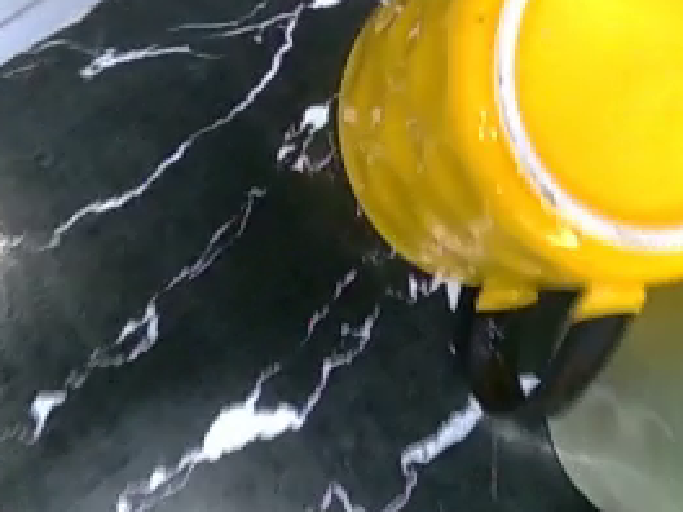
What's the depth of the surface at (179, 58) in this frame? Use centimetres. 26.8
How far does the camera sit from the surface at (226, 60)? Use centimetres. 27.1
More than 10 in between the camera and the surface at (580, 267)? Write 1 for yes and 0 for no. 0
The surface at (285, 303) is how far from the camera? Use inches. 10.8
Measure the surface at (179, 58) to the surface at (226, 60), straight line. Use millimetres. 12
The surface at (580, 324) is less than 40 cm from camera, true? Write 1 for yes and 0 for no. 1
